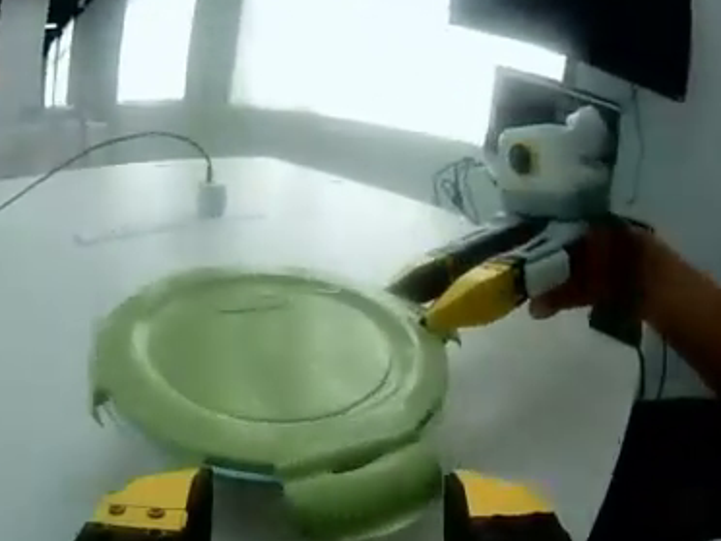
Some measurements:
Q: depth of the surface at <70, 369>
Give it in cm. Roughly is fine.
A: 23 cm.
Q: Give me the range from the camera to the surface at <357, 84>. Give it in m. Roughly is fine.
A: 1.68 m.
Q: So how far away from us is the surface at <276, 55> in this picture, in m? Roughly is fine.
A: 1.94 m.
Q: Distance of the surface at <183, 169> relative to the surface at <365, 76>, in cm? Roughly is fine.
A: 100 cm.
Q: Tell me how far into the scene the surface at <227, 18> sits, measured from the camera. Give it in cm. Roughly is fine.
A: 213 cm.
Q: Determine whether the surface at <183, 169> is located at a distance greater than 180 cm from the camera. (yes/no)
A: No.
